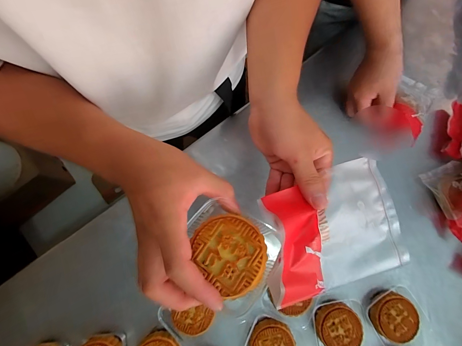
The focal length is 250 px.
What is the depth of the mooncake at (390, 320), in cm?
39.7
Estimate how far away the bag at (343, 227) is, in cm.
23.7
